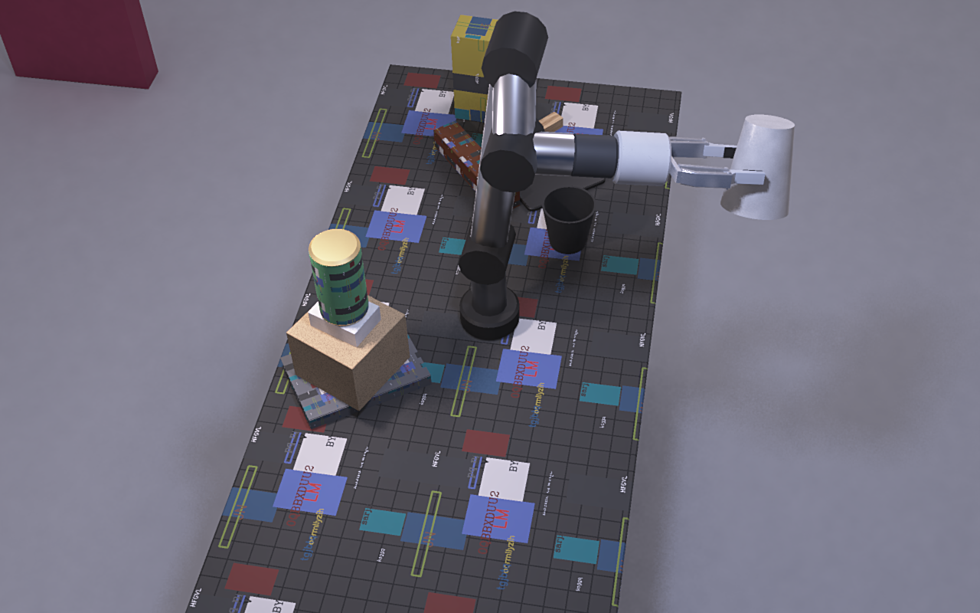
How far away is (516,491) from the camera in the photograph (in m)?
1.665

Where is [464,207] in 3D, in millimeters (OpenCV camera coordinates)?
(-41, -159, 2029)

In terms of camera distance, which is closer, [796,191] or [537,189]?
[537,189]

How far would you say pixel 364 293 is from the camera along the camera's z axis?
65.28 inches

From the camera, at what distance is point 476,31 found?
6.742ft

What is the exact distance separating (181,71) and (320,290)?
1.858 m

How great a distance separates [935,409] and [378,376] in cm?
129.8

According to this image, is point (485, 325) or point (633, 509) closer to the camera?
point (485, 325)

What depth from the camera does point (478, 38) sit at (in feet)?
6.701

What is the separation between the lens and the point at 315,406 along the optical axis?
1.742m

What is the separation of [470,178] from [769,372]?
87.8 centimetres

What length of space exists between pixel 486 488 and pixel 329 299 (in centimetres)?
32.3

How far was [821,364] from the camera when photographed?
259.5 centimetres

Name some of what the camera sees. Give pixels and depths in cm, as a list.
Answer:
- box (347,361): 167.5 cm

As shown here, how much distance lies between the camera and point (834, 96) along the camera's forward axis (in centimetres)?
316.9

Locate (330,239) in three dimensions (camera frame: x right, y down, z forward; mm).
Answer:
(-204, -85, 1614)

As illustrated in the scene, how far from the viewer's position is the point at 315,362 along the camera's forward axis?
171.9cm

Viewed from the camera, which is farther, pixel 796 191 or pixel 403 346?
pixel 796 191
